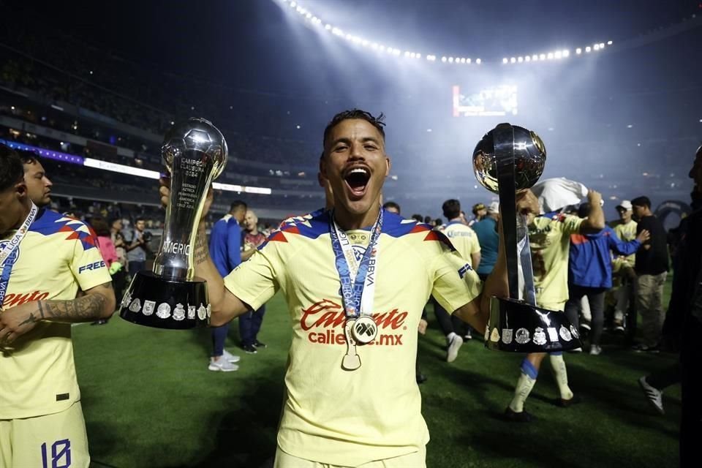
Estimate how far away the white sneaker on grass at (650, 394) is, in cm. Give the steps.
Edge pixels: (642, 376), (664, 412)
Real size ≈ 41.1 cm
Size in the image = sqrt((664 - 642)^2 + (412 - 376)^2) = 42 px
Focal length ≈ 400 px
Depth = focal length * real size / size in the image = 400 * 41.1 / 42 = 391.4 cm
